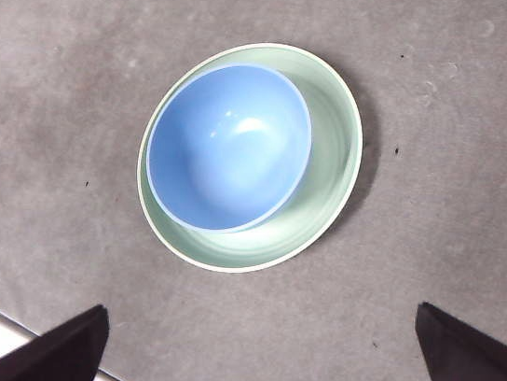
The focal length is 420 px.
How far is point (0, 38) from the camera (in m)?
0.528
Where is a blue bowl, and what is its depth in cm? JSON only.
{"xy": [228, 147], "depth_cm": 38.1}
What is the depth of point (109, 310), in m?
0.386
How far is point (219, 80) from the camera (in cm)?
34.0
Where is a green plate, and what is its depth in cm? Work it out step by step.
Pixel: (253, 249)
Opposite edges: (164, 243), (335, 72)
Apparent span = sqrt((335 - 164)^2 + (243 - 72)^2) = 242 px
Actual span ≈ 19.8 cm
Distance from the camera = focal length * actual span / apparent span = 420 * 19.8 / 242 = 34.4 cm
